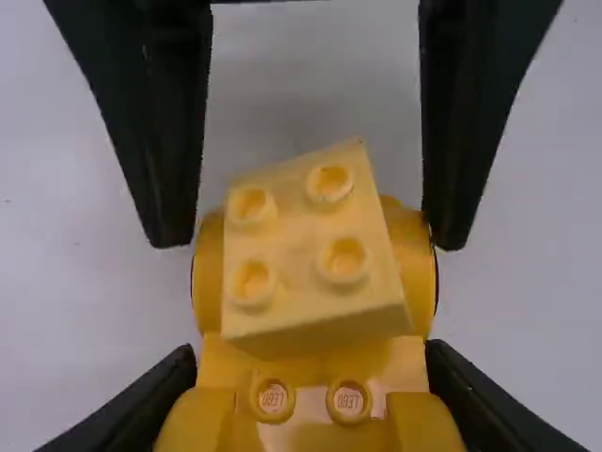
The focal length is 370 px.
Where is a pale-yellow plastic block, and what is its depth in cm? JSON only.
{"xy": [312, 282], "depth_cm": 6.3}
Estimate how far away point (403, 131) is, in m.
0.148
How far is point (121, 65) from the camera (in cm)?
6.8
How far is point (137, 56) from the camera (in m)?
0.071
